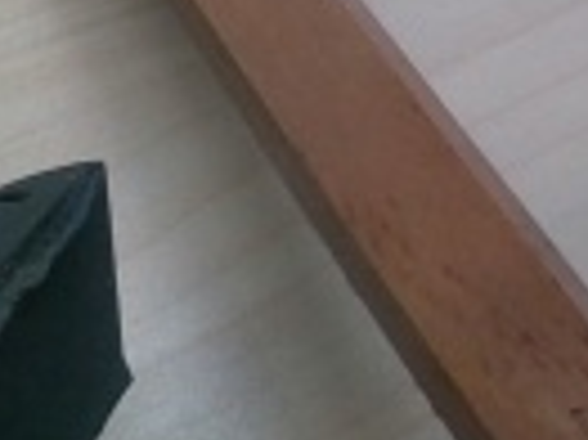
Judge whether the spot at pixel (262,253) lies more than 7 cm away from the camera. yes
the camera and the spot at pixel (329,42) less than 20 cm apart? yes
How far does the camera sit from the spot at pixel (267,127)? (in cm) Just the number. 10.2
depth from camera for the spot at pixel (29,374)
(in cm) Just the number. 7.7
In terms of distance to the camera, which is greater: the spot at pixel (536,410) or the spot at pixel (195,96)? spot at pixel (195,96)
